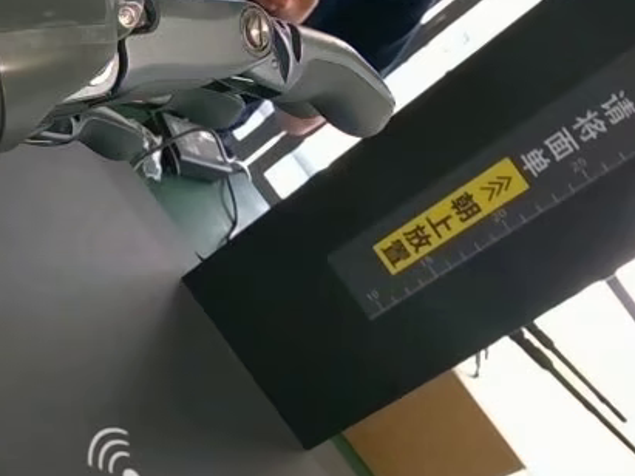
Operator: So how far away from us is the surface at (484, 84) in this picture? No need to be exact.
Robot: The camera is 41cm from the surface at (484, 84).
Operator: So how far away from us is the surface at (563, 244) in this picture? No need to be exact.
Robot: The camera is 41cm from the surface at (563, 244).
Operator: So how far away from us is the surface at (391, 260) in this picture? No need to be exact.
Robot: The camera is 43cm from the surface at (391, 260).
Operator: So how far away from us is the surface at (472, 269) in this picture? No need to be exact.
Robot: The camera is 42cm from the surface at (472, 269).
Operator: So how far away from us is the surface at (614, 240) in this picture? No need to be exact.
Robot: The camera is 40cm from the surface at (614, 240).
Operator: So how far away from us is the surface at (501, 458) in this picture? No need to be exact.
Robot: The camera is 58cm from the surface at (501, 458).
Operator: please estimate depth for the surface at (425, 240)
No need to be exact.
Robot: Approximately 42cm.
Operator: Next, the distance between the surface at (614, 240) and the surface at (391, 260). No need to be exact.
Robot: roughly 12cm
